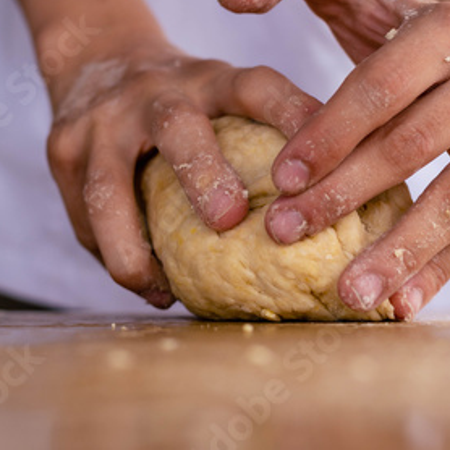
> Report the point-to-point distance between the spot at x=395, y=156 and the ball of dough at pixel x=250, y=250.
Going straight from the spot at x=395, y=156 to the ball of dough at pixel x=250, y=250 covers 8.6cm.
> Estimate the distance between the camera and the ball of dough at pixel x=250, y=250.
The estimated depth of the ball of dough at pixel x=250, y=250 from the camera is 65.1cm.
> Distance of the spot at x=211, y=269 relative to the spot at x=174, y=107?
The actual distance between the spot at x=174, y=107 and the spot at x=211, y=269 is close to 8.2cm.
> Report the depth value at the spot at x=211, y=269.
From the lens, the spot at x=211, y=269 is about 66.0cm away.
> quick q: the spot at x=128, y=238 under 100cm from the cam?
yes
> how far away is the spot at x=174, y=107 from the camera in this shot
Looking through the camera, the spot at x=174, y=107 is about 66.2cm away.
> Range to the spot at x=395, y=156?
The estimated depth of the spot at x=395, y=156 from the camera is 62.5cm.
